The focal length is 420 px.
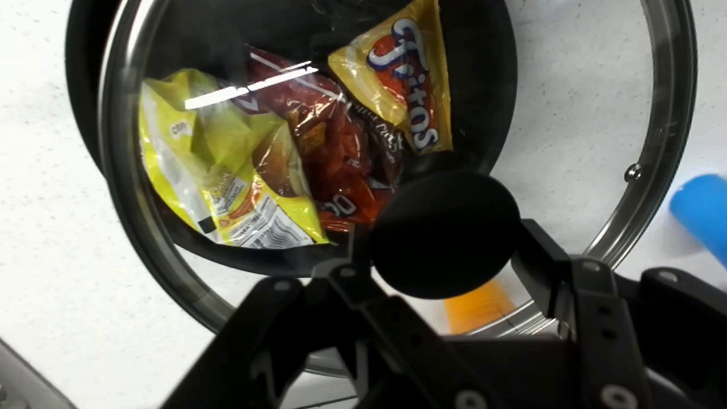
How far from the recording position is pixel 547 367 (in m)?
0.089

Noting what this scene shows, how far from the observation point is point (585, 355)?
81 mm

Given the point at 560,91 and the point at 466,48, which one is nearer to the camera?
the point at 466,48

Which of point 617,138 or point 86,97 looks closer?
point 86,97

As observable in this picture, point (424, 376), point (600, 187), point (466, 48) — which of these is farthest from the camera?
point (600, 187)

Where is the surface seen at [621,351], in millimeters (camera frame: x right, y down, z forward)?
(51, 29, 83)

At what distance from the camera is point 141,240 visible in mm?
206

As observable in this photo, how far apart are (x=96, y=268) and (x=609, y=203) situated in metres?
0.510

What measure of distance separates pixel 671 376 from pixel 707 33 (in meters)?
0.345

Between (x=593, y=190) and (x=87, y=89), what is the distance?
0.427 meters

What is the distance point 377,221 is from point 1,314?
1.520 feet

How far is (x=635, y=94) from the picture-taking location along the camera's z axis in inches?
14.12

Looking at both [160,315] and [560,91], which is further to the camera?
[160,315]

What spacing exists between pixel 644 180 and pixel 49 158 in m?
0.412

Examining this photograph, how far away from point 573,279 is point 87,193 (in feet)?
1.221

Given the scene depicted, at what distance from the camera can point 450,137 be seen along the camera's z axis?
1.047 feet

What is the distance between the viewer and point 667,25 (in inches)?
7.58

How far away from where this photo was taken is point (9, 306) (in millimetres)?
411

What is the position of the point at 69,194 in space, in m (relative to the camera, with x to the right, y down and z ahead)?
(-0.247, -0.008, 0.346)

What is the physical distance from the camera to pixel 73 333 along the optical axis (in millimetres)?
444

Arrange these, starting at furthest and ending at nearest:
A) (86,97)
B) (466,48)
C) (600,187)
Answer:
1. (600,187)
2. (466,48)
3. (86,97)

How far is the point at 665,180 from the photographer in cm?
22.1

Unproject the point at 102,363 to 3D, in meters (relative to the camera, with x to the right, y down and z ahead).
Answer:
(-0.304, 0.183, 0.480)
